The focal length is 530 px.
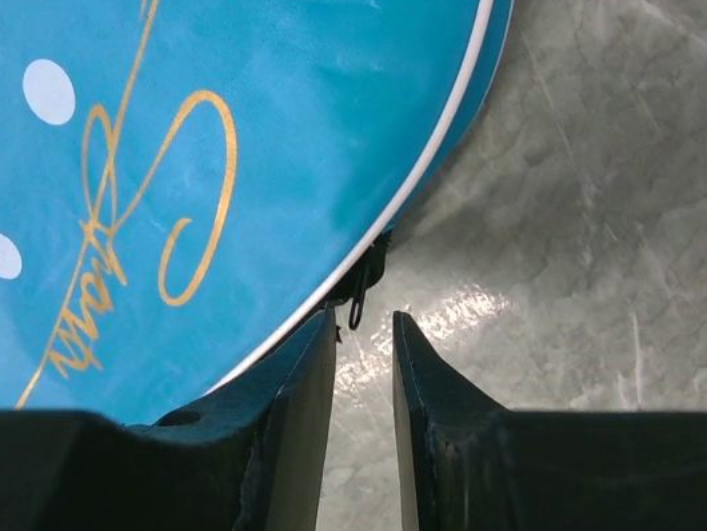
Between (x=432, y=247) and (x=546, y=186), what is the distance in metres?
0.040

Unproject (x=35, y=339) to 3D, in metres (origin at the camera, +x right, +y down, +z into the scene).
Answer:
(-0.118, 0.027, 0.200)

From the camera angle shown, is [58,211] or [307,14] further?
[58,211]

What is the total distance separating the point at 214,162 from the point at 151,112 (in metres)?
0.023

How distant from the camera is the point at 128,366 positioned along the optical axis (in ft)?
0.624

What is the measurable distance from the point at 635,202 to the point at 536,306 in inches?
1.70

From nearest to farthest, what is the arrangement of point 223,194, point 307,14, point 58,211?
point 307,14 → point 223,194 → point 58,211

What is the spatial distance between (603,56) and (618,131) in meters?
0.020

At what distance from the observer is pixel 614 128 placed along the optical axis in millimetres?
140

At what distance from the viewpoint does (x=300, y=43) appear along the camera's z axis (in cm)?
12.9

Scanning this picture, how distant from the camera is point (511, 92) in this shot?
0.475 ft

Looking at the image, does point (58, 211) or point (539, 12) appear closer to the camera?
point (539, 12)

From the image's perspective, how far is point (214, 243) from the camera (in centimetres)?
15.9

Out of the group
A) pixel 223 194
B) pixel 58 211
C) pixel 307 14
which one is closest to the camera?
pixel 307 14

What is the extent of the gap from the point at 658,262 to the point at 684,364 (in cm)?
3.5

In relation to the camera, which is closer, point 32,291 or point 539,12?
point 539,12

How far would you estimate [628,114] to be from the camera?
13.7cm

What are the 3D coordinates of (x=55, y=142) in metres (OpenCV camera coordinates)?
(-0.092, -0.038, 0.165)

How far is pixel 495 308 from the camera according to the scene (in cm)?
17.0

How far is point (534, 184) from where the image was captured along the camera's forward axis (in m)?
0.152

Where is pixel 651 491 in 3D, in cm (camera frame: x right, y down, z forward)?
(1.8, 1.3, 3.0)

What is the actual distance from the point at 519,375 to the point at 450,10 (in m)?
0.117

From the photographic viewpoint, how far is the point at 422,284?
0.575ft
